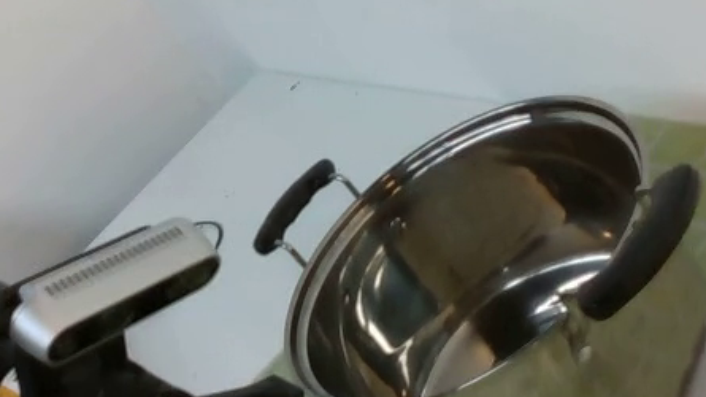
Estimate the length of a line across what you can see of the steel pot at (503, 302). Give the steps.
True span ≈ 22.0 cm
Edge pixels: (299, 377), (692, 262)
Span in the image = √((692 - 299)² + (377 - 262)²) = 409 px
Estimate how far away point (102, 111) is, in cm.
147.3
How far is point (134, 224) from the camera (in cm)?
129.5
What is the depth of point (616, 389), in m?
0.48
